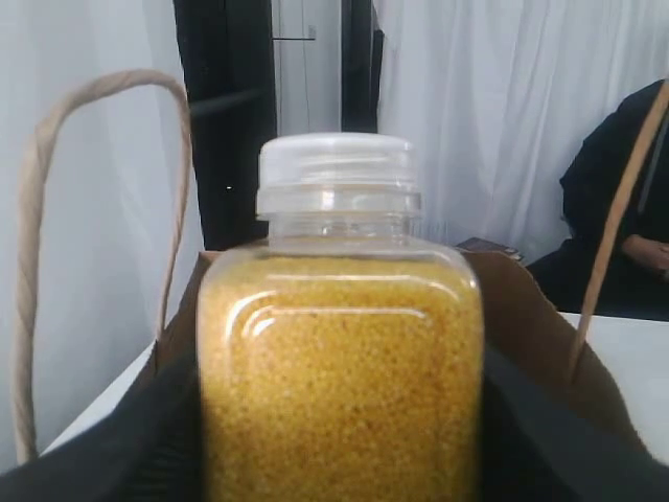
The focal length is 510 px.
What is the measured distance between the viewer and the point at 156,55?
2.335ft

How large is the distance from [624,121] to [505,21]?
68.2cm

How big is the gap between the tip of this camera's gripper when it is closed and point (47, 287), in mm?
574

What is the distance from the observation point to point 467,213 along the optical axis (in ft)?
6.300

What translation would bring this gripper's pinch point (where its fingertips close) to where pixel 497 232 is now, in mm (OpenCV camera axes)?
(614, -13, 1811)

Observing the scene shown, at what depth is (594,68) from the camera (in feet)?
5.685

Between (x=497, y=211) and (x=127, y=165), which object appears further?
(x=497, y=211)

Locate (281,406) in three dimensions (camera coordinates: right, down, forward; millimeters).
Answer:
(-8, 28, 82)

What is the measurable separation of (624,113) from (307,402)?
138.4 centimetres

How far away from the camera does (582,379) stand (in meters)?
0.179

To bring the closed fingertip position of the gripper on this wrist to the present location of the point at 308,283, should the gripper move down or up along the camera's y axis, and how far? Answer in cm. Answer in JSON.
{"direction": "up", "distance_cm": 2.3}

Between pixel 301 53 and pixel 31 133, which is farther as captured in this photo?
pixel 301 53

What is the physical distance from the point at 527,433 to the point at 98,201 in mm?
672

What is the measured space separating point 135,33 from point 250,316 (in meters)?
0.697

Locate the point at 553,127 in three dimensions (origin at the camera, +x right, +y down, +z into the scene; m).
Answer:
(0.767, -0.349, 1.800)

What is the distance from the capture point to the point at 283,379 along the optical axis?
0.270ft

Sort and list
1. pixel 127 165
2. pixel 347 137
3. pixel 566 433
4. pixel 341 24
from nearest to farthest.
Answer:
pixel 566 433 < pixel 347 137 < pixel 127 165 < pixel 341 24

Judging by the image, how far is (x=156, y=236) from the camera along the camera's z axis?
0.760m

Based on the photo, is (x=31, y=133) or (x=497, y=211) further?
(x=497, y=211)

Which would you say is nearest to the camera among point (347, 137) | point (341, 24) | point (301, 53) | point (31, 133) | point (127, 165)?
point (347, 137)

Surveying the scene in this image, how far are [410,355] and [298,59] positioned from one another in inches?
87.70

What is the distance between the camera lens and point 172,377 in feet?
0.296

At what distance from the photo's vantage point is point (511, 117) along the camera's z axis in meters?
1.818

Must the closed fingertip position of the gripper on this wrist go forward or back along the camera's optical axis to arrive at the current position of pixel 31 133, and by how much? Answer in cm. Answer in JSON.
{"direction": "forward", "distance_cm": 42.4}

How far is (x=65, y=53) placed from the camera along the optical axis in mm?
583

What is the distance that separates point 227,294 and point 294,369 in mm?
16

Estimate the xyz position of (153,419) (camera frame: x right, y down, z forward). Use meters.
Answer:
(-0.026, 0.028, 0.076)
